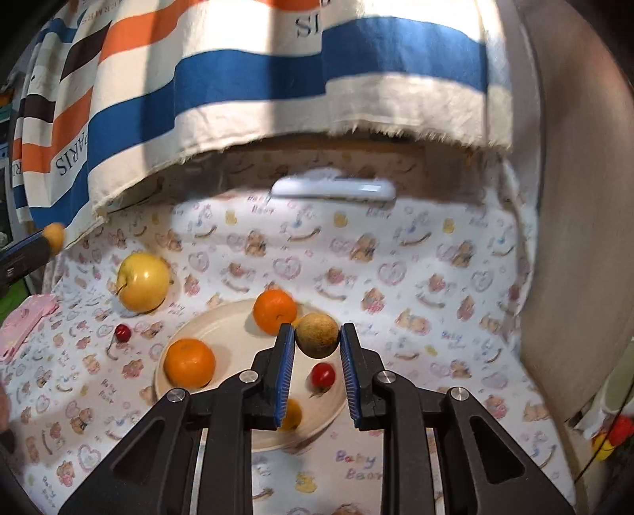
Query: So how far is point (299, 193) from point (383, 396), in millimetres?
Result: 231 millimetres
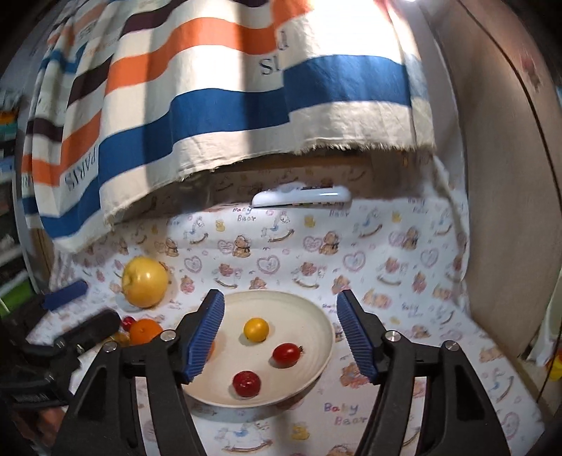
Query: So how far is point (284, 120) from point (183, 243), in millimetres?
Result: 261 millimetres
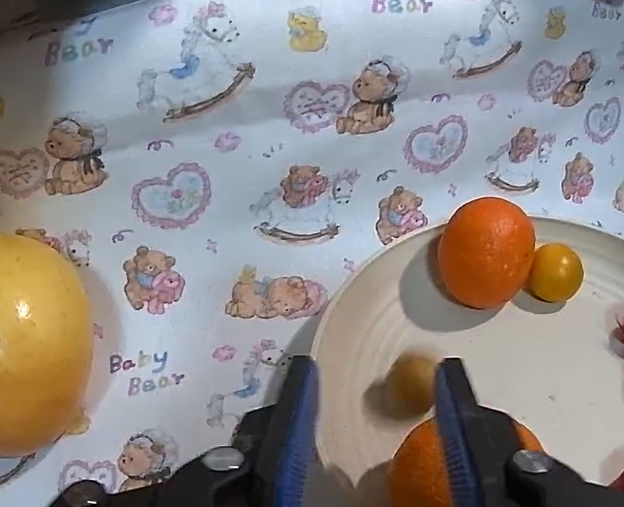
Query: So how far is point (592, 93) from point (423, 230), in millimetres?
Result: 147 millimetres
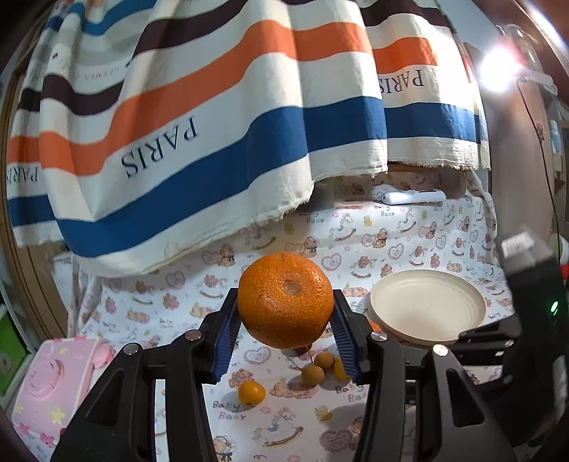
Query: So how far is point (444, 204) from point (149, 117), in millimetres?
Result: 550 millimetres
